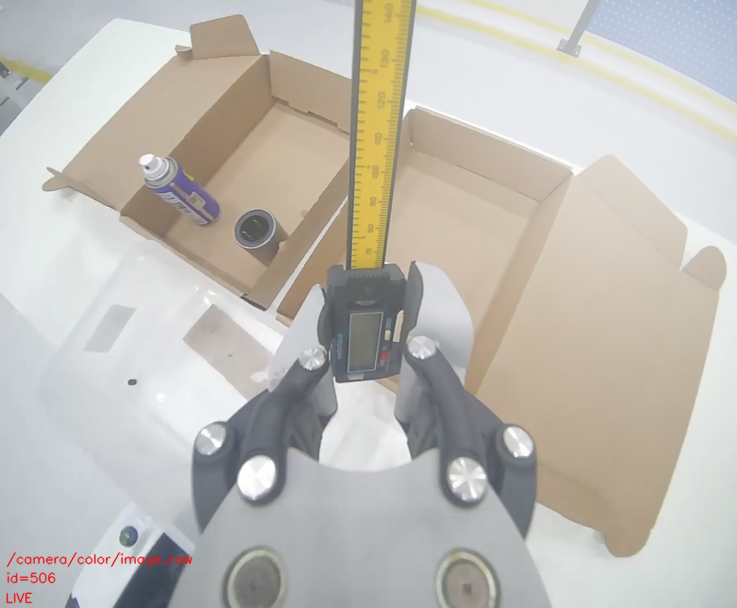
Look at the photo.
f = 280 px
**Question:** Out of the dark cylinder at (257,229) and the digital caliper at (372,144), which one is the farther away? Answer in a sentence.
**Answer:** The dark cylinder is farther.

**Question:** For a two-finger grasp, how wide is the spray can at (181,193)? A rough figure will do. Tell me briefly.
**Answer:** Best guess: 0.04m.

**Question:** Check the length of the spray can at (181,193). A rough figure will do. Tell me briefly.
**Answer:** Maybe 0.11m.

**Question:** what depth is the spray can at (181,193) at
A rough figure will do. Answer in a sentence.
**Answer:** The spray can at (181,193) sits about 0.32m away.

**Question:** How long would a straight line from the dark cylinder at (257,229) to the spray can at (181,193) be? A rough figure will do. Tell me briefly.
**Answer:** Approximately 0.10m.

